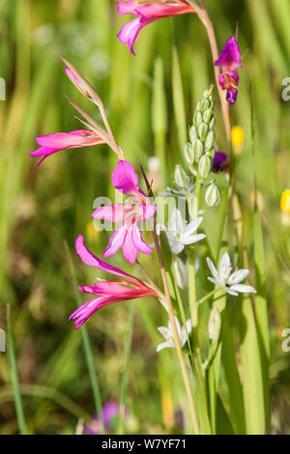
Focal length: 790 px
<question>What is the true length of the magenta flower at (x=127, y=214), not its size in pixels (cm)?</question>
<answer>At full length, the magenta flower at (x=127, y=214) measures close to 4 centimetres.</answer>
<question>distance from camera to the blade of grass at (x=262, y=287) (cm)?</question>
<answer>The z-distance from the camera to the blade of grass at (x=262, y=287) is 36 centimetres.</answer>
<question>Tell me the distance between the slender green stalk at (x=86, y=344) and the magenta flower at (x=127, y=214). In cm, please.</question>
<answer>Measured in 3D, the distance from the slender green stalk at (x=86, y=344) to the magenta flower at (x=127, y=214) is 9 centimetres.</answer>
